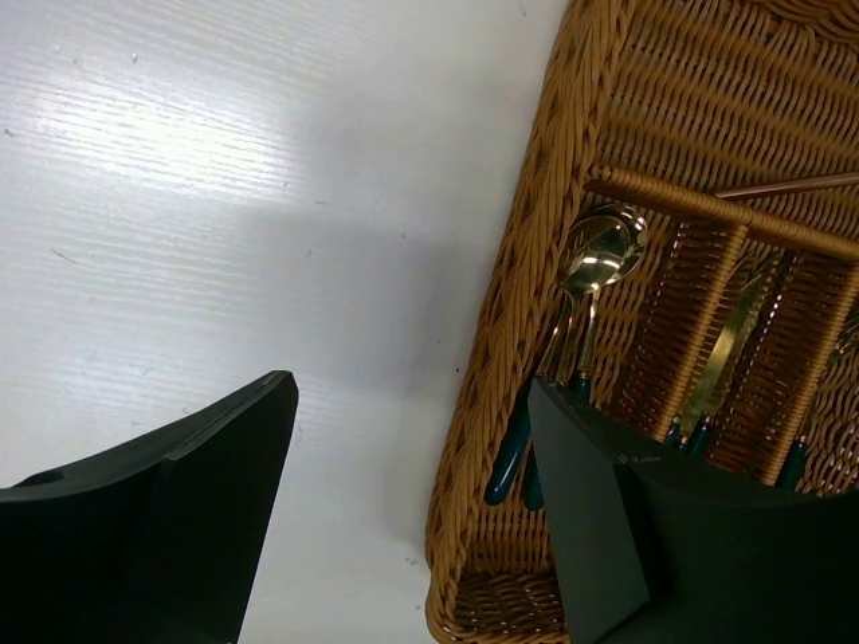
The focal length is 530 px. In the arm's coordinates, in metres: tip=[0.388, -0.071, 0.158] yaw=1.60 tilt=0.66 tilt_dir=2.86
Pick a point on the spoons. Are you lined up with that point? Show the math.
Spoons: pixel (599, 255)
Spot straight below the gripper: (358, 290)
Error right in the image ≈ 0.127 m
Error up in the image ≈ 0.019 m
Image right, in the arm's axes = (cos(yaw), sin(yaw)) = (cos(1.60), sin(1.60)) = (-0.029, 1.000)
Image up, in the arm's axes = (-sin(yaw), cos(yaw)) = (-1.000, -0.029)
Move = error right × image right + error up × image up = 0.127 × (-0.029, 1.000) + 0.019 × (-1.000, -0.029) = (-0.023, 0.126) m
Target = tip + move = (0.388, -0.071) + (-0.023, 0.126) = (0.365, 0.055) m
Length of the move = √((-0.023)² + 0.126²) = 0.128 m
Lined up (within 0.02 m)? 0.128 ≥ 0.02, so no
